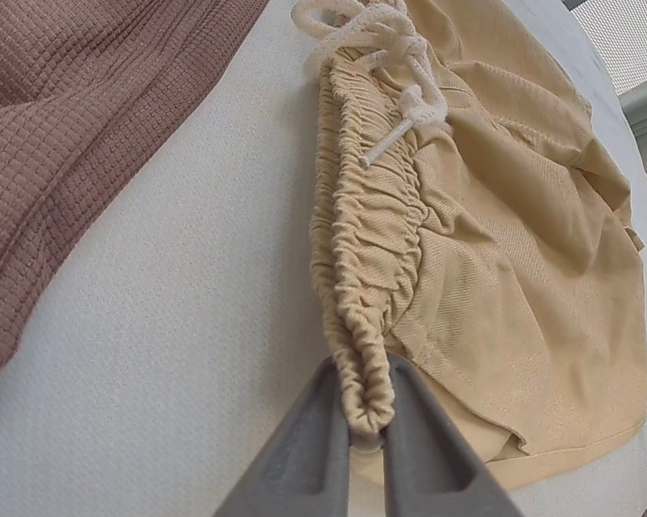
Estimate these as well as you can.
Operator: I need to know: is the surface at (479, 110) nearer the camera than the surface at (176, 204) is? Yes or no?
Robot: no
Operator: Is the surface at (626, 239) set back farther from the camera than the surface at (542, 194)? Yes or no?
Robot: yes
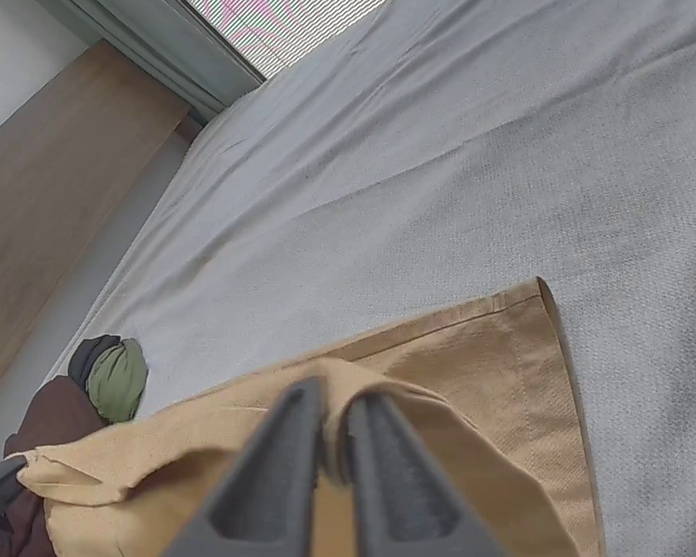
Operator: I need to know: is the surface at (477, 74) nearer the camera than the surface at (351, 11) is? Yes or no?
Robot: yes
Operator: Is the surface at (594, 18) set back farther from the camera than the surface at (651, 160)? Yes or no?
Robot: yes
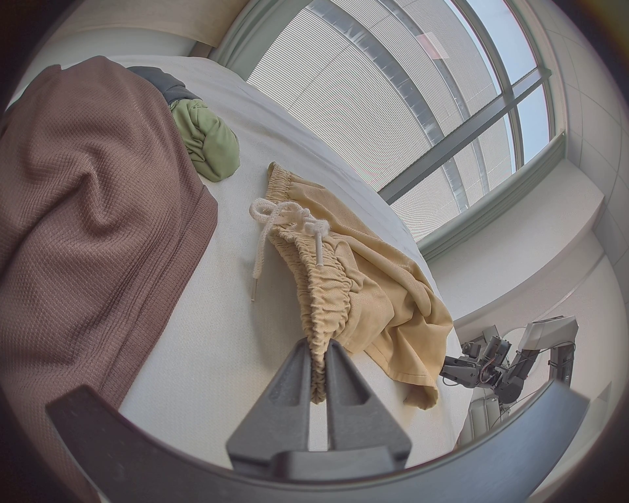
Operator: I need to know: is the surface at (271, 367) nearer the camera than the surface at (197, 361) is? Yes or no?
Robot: no
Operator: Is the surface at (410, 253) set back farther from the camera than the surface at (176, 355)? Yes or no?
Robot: yes
